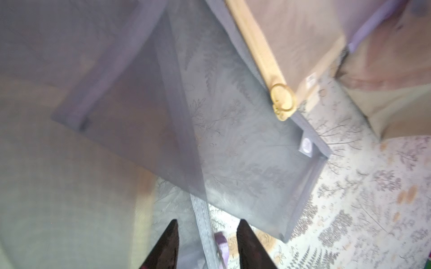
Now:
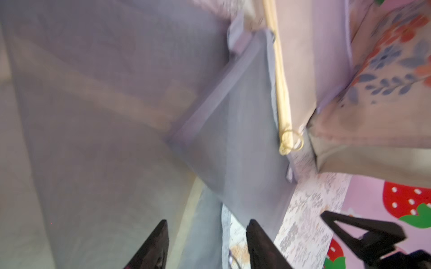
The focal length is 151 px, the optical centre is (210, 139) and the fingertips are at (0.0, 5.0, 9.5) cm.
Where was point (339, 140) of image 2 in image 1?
[395, 82]
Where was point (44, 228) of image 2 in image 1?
out of view
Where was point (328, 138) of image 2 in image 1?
[375, 86]
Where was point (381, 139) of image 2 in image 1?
out of view
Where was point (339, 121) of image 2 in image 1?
[393, 53]
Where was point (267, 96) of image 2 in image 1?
[228, 44]
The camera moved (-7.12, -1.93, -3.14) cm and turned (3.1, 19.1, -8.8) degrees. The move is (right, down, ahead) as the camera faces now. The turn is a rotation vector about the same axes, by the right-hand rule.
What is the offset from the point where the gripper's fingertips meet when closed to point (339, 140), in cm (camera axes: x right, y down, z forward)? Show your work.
In image 1: (395, 82)
Lens distortion: small
Corrected for the turn = (395, 82) rotated by (-3.1, -19.1, 8.8) degrees = (306, 122)
Disparity in x = 306 - 339 = -33 px
Pixels from centre = 306 - 210 = 96 px
Depth = (focal length * move right - pixels from centre * move ahead) / disparity = (151 * (-7.12) - 96 * (-3.14)) / (-33) = (-1075.12 - (-301.44)) / (-33) = -773.68 / (-33) = 23.4 cm
Right of the camera = (x - centre x) * depth / focal length = (339 - 210) * 23.4 / 151 = 20.0 cm
Down from the camera = (y - centre y) * depth / focal length = (140 - 139) * 23.4 / 151 = 0.2 cm
Offset = (right, down, depth) - fingertips = (20.0, 0.2, 23.4) - (0.0, 5.0, 9.5) = (20.0, -4.8, 13.9) cm
If I closed now, would that point be between the fingertips? no
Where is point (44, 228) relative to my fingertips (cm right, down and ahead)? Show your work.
In image 1: out of view, so can't triangulate
Depth by eye: about 7.8 cm
Right of the camera: about -8.7 cm
Down from the camera: about 4.4 cm
Offset = (right, down, depth) - fingertips = (-8.7, 4.4, 7.8) - (0.0, 5.0, 9.5) = (-8.7, -0.6, -1.7) cm
If I closed now, would that point be between the fingertips? no
